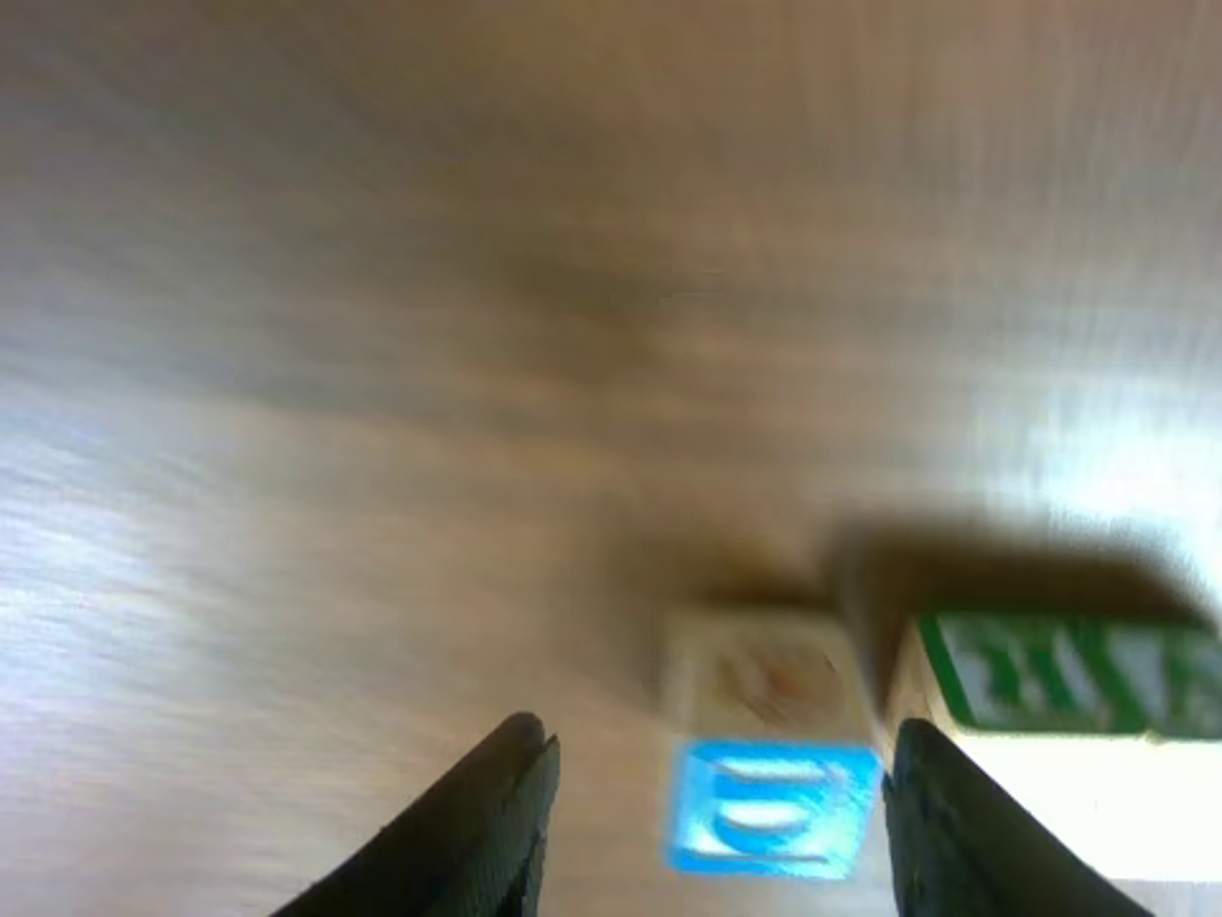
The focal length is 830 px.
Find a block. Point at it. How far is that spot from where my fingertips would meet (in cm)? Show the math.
Where the fingertips would meet: pixel (714, 759), depth ≈ 9.5 cm
Block: pixel (777, 762), depth ≈ 11.3 cm
Forward = object depth - fingertip depth = 11.3 - 9.5 = 1.8 cm
Right of the fingertips ≈ 0.9 cm
Down from the fingertips ≈ 0.7 cm
Total distance = √(forward² + right² + down²) = √(1.8² + 0.9² + 0.7²) = 2.1 cm
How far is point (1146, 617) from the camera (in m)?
0.143
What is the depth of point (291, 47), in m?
0.096
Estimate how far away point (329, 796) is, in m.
0.155
